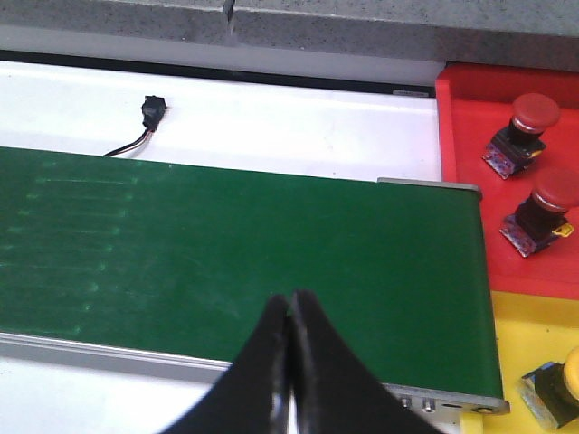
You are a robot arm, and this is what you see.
Question: Suppose the small black connector located at <154, 108> stays put and the gripper edges left from the camera's view. Does the gap between them shrink?
Answer: Yes

Question: Should a hand pushing the red-capped button located at <536, 110> toward the gripper rest on its left side, camera's view?
Answer: No

Question: If this shot were printed on clear film and looked at from the back, would the small black connector located at <154, 108> appear on the right or left of the red-capped button located at <536, 110>?
Answer: Right

Question: If this photo were cut into a left photo and a right photo, which one, left or right, would the red tray located at <475, 94> mostly be missing from?
Answer: Left

Question: To make the centring error on the yellow tray located at <537, 327> worse, should the camera be rotated right or left?
Answer: Left

Question: Say someone nudges the yellow tray located at <537, 327> straight toward the middle of the picture. Would it slide left or right?
Answer: Left

